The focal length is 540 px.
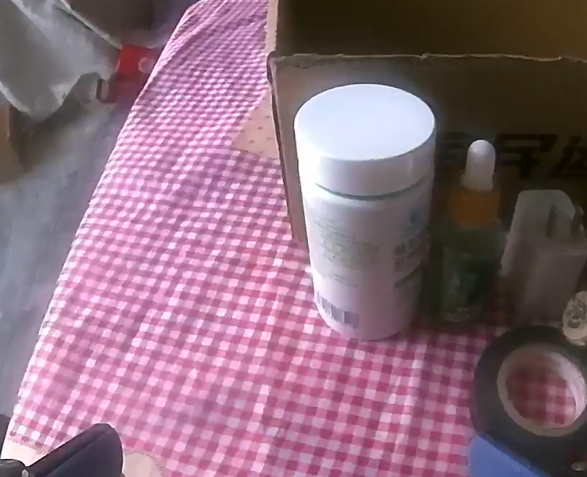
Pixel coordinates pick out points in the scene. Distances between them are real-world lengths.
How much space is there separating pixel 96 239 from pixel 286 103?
0.15 meters

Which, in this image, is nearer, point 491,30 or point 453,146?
point 453,146

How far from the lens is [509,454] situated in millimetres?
107

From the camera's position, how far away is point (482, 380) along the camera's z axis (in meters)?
0.21

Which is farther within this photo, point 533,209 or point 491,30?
point 491,30

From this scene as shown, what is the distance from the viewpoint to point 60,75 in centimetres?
123.3

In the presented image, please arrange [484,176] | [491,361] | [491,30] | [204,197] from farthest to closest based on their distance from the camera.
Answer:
[491,30] > [204,197] > [491,361] > [484,176]

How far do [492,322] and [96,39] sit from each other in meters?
1.20

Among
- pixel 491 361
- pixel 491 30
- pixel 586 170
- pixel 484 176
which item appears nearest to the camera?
pixel 484 176

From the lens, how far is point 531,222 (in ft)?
0.74

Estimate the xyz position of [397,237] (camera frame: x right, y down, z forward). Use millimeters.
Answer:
(38, -1, 197)

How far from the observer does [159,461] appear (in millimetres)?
211

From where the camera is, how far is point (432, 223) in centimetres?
20.7

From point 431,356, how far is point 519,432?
5.6 cm

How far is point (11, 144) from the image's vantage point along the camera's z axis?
1110mm

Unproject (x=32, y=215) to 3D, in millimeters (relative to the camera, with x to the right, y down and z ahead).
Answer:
(-549, -61, 1051)

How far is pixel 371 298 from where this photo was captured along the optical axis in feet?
0.72

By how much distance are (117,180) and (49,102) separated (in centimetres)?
107.5

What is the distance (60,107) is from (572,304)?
4.532 ft

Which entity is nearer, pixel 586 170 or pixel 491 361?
pixel 491 361

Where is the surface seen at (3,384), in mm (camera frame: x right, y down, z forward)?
(-479, 226, 773)

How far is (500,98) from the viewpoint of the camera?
0.22 meters

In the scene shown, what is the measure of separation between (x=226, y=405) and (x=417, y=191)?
0.12 meters
